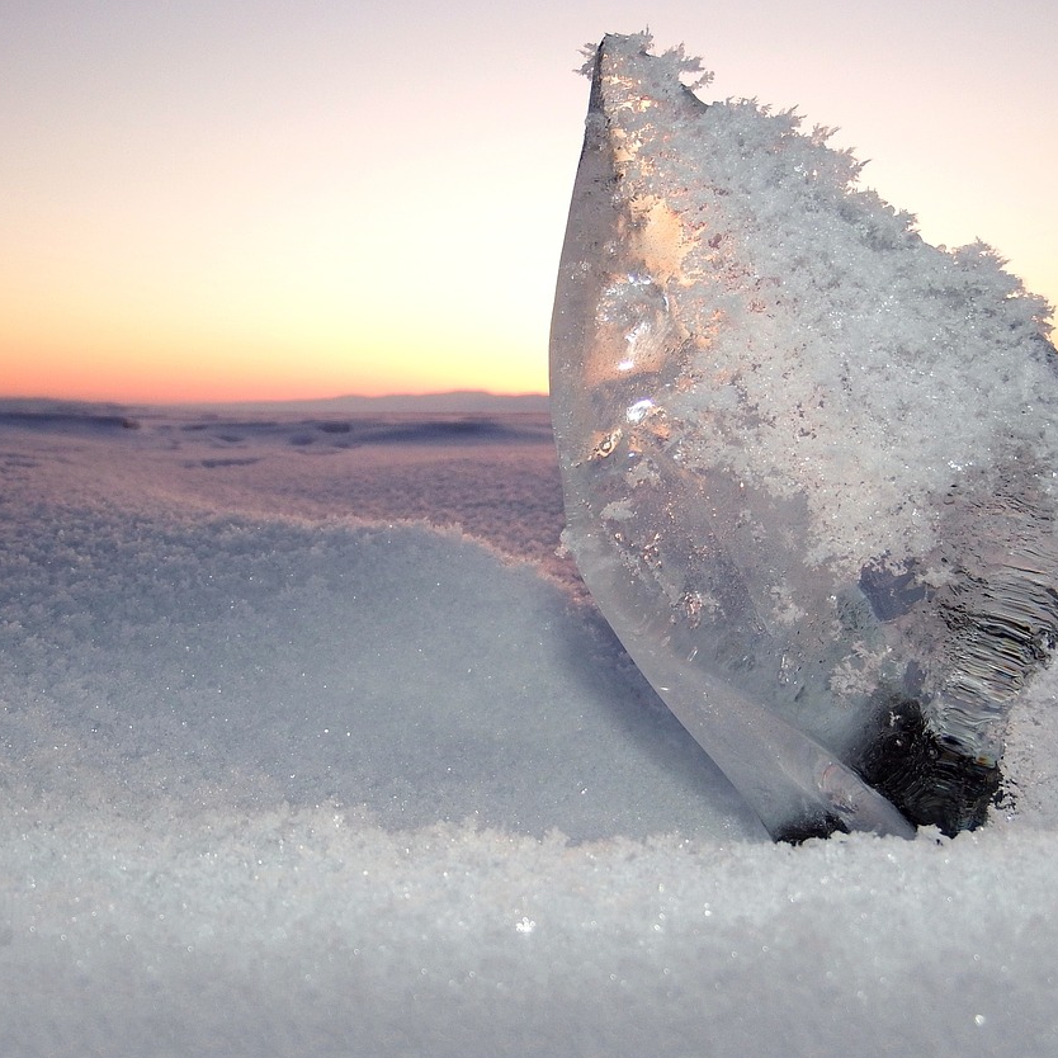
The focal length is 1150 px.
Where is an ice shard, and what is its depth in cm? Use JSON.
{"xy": [823, 463], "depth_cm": 29.4}
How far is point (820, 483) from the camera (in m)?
0.295
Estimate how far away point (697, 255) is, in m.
0.299
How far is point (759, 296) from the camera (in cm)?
29.8
